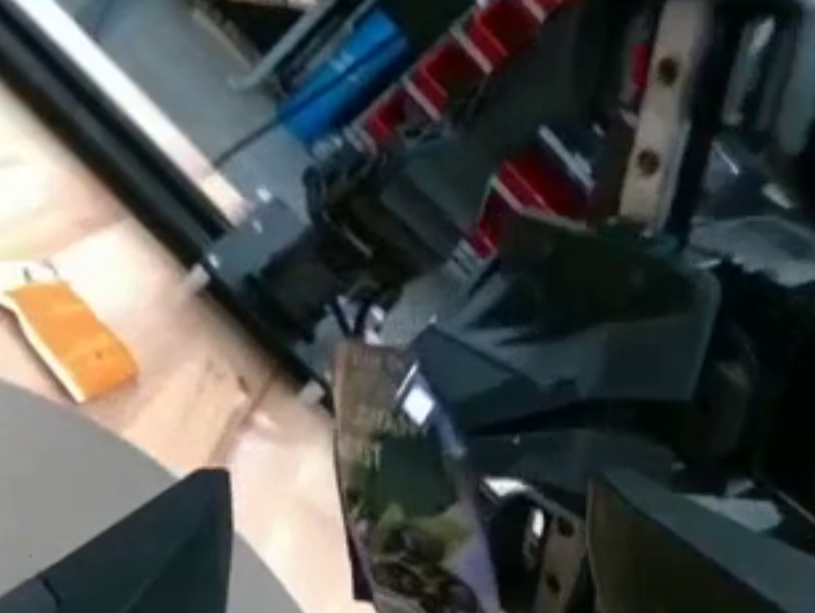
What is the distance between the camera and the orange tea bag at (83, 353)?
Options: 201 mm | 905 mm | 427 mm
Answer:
427 mm
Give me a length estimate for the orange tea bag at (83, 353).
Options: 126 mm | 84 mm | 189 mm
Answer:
84 mm
